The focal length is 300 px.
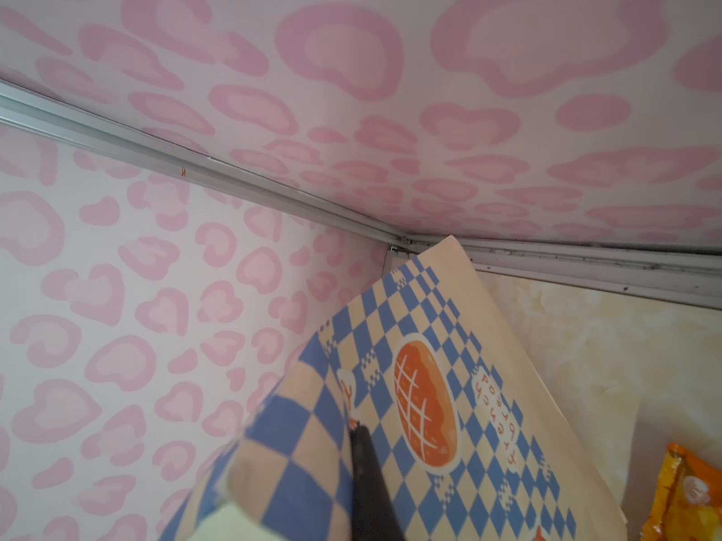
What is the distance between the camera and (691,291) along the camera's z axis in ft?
1.093

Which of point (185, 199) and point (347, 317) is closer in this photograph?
point (347, 317)

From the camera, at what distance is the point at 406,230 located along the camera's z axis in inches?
23.96

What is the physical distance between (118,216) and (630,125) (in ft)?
1.545

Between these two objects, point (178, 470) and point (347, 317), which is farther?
point (178, 470)

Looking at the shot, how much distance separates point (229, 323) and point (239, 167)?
214mm

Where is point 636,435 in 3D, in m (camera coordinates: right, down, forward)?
(0.275, 0.155, 0.313)

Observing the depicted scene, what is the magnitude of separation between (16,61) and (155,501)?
1.651 feet

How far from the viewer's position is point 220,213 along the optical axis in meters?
0.419

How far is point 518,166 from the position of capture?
0.826 ft

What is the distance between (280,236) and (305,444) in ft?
1.448

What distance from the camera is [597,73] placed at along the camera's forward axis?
145mm

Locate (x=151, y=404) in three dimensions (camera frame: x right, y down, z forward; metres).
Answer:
(-0.287, 0.171, 0.398)

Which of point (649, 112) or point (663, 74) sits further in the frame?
point (649, 112)

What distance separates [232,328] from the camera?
453 mm

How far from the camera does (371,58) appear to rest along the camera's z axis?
0.531ft

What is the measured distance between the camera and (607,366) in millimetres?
337

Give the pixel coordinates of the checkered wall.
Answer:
(432, 398)
